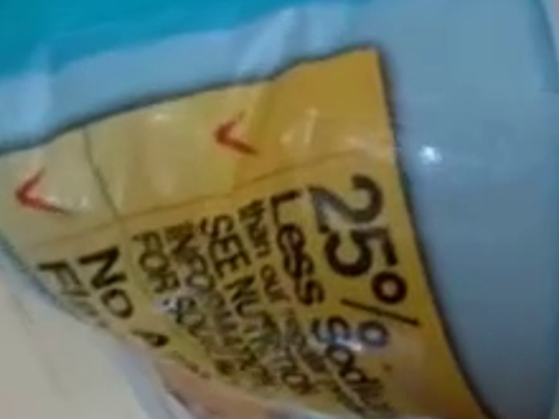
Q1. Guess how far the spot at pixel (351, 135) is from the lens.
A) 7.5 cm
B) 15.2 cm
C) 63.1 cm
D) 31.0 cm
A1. A)

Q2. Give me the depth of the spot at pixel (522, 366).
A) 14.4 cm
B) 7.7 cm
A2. B)

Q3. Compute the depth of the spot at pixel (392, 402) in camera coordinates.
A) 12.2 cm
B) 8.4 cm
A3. B)

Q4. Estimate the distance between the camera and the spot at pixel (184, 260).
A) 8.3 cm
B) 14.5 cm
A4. A)

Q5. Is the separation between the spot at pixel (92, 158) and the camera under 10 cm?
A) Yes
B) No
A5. A)

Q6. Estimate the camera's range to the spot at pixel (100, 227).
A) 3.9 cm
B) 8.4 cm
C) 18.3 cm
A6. B)

